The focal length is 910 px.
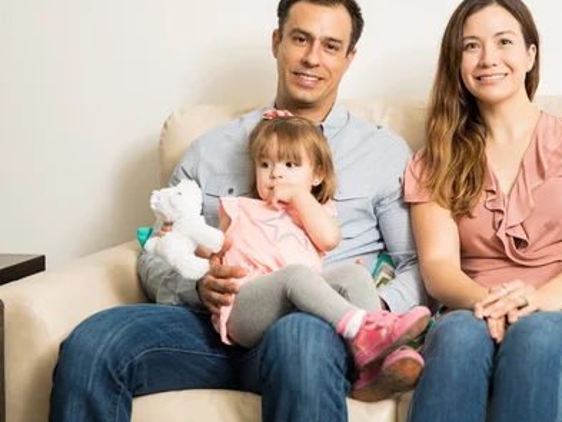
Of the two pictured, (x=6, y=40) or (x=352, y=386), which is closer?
(x=352, y=386)

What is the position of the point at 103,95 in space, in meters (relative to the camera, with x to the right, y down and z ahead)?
(-0.53, -0.35, 2.75)

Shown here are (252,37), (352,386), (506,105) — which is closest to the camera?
(352,386)

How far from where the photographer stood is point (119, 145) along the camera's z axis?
2.76 m

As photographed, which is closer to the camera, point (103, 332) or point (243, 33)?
point (103, 332)

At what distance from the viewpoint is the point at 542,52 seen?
2418 millimetres

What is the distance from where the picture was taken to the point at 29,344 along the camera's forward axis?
176 centimetres

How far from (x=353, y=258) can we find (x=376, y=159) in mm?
236

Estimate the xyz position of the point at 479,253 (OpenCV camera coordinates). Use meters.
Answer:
(0.43, 0.09, 1.93)

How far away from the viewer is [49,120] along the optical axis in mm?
2809

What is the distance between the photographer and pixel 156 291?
207 cm

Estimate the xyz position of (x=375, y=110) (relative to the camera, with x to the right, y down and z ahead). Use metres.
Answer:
(0.24, -0.25, 2.30)

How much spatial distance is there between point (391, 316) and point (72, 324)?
655 millimetres

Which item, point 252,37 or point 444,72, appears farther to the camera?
point 252,37

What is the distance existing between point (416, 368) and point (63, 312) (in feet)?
2.34

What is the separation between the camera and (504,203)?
1894mm

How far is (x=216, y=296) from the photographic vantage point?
5.81 feet

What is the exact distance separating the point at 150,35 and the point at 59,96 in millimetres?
348

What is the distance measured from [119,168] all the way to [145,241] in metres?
0.82

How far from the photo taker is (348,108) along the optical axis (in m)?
2.33

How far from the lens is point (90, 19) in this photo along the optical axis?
2735 mm

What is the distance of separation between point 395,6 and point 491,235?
2.84 ft

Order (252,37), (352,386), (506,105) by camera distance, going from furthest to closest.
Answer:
(252,37) > (506,105) > (352,386)
